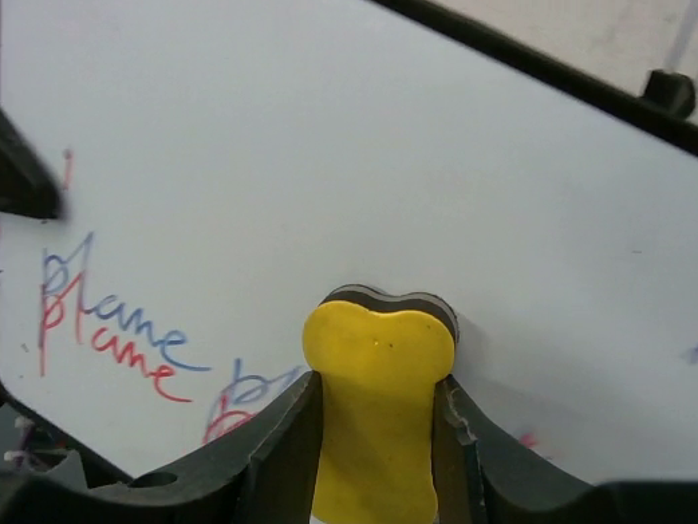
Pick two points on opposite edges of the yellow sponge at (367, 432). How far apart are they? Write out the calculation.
True size: about 6.7 cm
Opposite edges: (357, 522), (385, 294)
Apparent size = sqrt((385 - 357)^2 + (522 - 294)^2) = 230 px
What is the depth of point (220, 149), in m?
0.152
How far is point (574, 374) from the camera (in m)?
0.140
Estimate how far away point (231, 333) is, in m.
0.175
